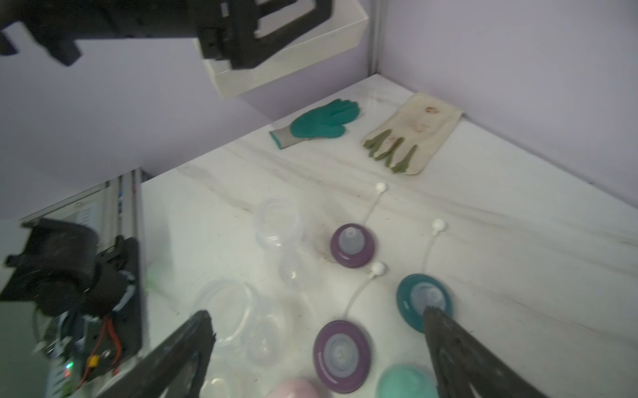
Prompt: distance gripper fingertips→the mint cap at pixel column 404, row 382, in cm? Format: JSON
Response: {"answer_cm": 20.8}

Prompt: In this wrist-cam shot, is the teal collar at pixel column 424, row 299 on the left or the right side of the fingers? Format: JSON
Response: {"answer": "right"}

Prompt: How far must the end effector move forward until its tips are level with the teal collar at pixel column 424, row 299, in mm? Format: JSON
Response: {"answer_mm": 134}

